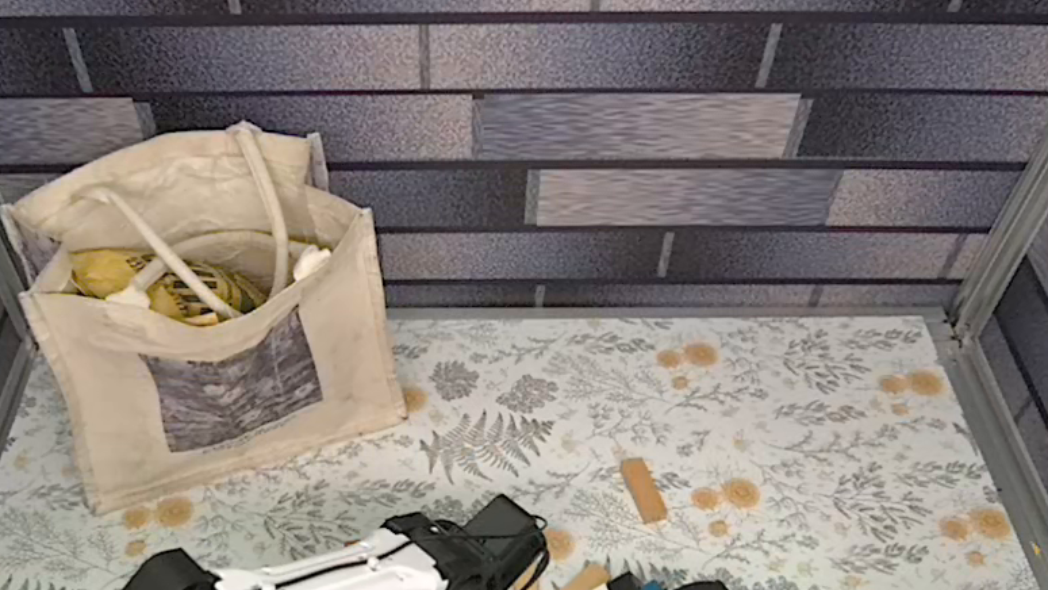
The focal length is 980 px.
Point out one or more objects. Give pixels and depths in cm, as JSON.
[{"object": "beige canvas tote bag", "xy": [202, 303], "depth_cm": 91.2}, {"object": "yellow items inside bag", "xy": [99, 274], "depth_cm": 92.3}, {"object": "rightmost natural wooden block", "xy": [642, 486], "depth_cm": 107.2}]
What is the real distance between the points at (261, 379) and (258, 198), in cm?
18.4
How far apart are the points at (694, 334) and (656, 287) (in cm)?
8.1
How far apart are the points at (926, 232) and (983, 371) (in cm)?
20.7
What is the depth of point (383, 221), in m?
1.175
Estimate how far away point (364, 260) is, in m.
0.941
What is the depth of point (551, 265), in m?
1.229
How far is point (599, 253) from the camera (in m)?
1.216
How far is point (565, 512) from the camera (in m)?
1.054
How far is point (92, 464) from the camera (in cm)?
101.1
